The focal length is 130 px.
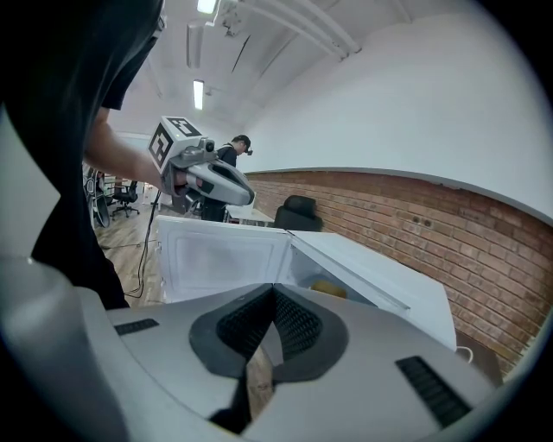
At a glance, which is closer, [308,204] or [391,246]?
[391,246]

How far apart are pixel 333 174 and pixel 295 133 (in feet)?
2.370

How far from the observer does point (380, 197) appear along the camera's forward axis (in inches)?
28.19

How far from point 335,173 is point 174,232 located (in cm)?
115.4

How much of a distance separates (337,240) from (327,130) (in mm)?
1018

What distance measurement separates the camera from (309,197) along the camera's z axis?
1.271 m

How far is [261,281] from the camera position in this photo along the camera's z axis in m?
0.400

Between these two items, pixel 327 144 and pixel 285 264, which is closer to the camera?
pixel 285 264

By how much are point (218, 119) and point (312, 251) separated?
4.587 m

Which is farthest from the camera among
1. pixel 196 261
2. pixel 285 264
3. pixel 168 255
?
pixel 285 264

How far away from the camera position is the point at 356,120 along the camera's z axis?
0.725m

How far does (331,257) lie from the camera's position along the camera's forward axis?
26.1 cm

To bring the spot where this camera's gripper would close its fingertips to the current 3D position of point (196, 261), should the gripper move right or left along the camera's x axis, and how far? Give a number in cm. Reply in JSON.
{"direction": "left", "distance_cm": 19.9}

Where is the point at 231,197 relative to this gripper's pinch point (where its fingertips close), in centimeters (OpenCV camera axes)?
(-6.0, -8.6, 7.8)

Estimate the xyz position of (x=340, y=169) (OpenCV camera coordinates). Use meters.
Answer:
(0.489, -0.384, 0.907)

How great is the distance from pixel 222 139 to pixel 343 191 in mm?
3950

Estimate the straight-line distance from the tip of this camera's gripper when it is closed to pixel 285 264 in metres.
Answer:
0.330

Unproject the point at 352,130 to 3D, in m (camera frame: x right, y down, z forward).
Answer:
(0.553, -0.650, 0.761)

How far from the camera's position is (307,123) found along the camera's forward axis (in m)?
1.188

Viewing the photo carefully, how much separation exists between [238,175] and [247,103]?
3.402 metres

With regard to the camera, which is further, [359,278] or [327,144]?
[327,144]

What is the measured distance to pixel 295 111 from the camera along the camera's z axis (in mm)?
1368

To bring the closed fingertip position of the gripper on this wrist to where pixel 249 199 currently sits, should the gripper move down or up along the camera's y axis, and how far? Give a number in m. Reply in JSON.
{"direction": "up", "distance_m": 0.082}

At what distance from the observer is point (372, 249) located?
730 mm

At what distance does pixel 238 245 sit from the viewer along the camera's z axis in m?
0.334

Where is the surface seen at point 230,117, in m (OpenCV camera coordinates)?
(-1.336, -2.934, 3.062)

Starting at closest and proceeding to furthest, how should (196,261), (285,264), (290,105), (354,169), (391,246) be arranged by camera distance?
(196,261)
(285,264)
(391,246)
(354,169)
(290,105)
